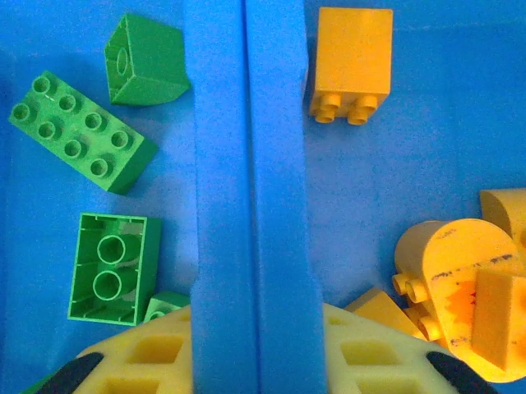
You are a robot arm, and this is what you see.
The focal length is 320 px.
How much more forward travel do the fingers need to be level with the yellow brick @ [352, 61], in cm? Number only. 7.8
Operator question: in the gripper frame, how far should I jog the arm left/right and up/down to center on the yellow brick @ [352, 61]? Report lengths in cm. 3.7 to the right and 6.4 up
